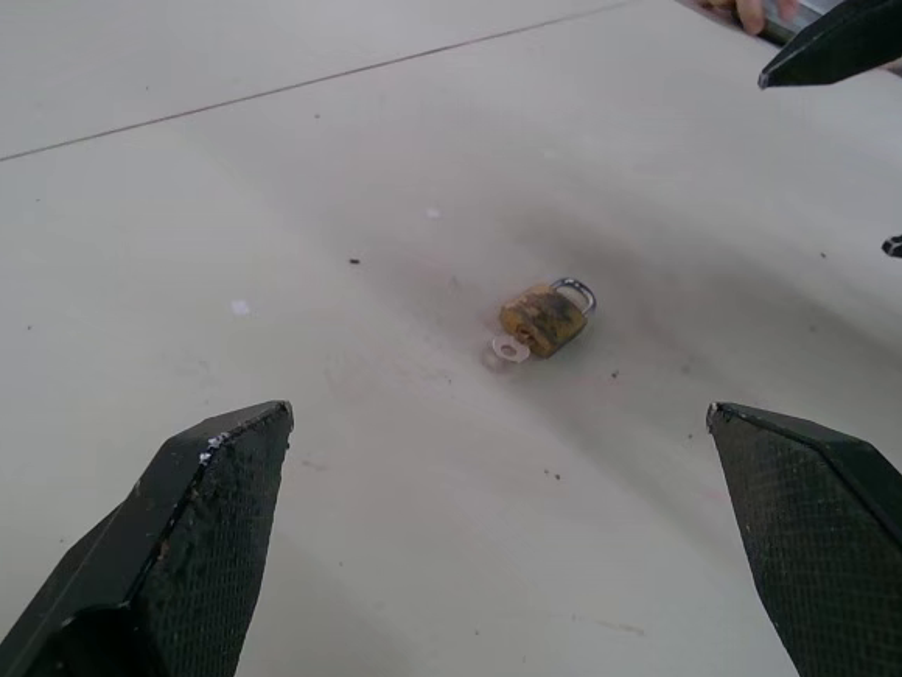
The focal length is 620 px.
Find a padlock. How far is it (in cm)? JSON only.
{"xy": [543, 318], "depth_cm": 21.1}
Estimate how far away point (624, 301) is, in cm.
24.0
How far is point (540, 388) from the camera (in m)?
0.200
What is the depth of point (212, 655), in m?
0.069
